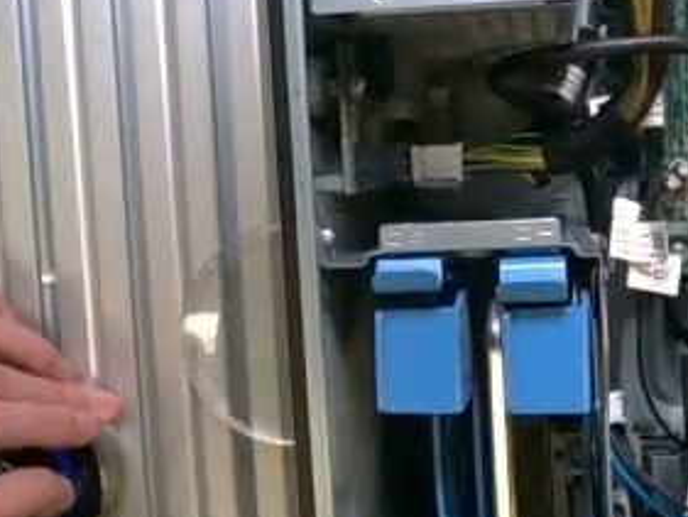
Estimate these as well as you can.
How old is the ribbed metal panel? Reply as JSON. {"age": null, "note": "can't tell from the photo"}
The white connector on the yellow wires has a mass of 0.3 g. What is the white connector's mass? 0.3 g
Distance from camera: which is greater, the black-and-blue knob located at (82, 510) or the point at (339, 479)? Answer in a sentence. Comparing how far the black-and-blue knob located at (82, 510) and the point at (339, 479) are from the camera, the farther is the black-and-blue knob located at (82, 510).
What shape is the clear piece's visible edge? A curved arc
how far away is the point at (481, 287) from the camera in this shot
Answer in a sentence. Seen from the camera, the point at (481, 287) lies at a depth of 248mm.
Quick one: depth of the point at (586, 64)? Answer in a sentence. Seen from the camera, the point at (586, 64) lies at a depth of 361mm.
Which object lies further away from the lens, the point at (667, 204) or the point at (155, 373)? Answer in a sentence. Depth comparison of the point at (667, 204) and the point at (155, 373): the farther is the point at (155, 373).
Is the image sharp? No, the image is somewhat soft and blurry, with little fine detail.
